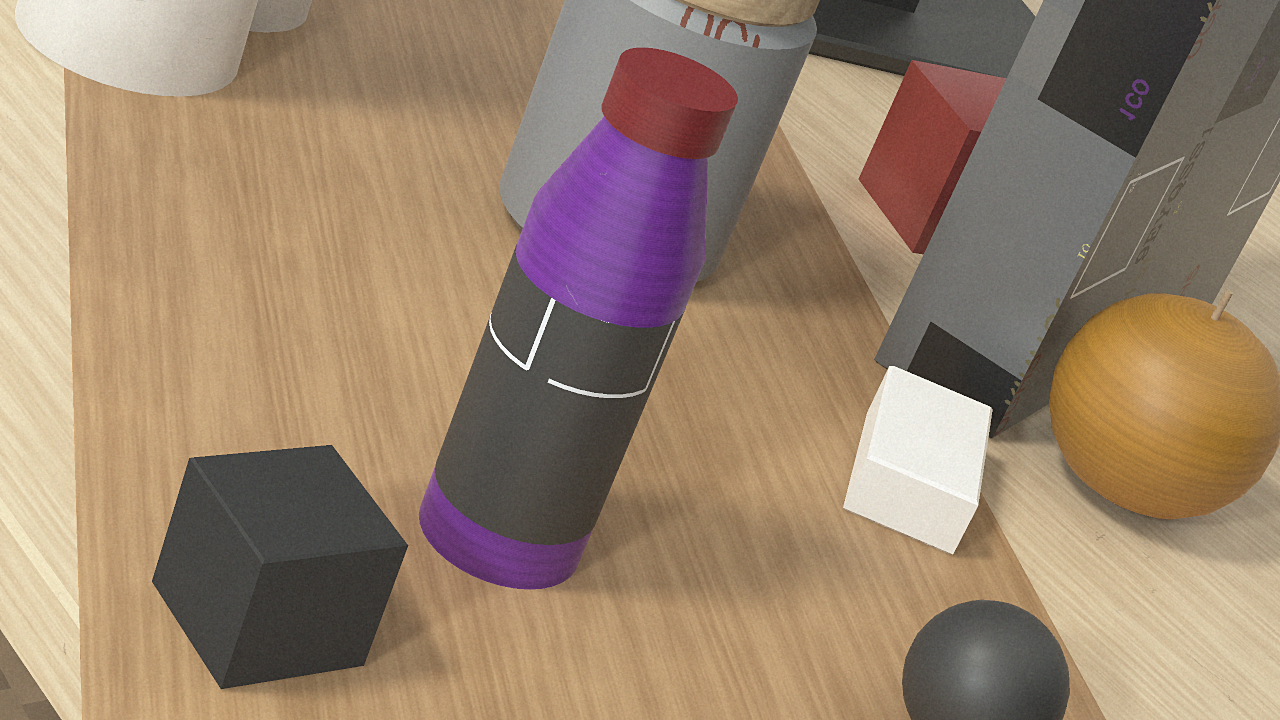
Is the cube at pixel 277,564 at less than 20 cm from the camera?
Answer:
no
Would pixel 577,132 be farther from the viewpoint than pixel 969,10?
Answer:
no
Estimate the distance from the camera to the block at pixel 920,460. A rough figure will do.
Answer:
68 cm
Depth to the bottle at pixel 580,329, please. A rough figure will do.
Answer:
55 cm
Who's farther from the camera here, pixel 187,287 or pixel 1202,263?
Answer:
pixel 1202,263
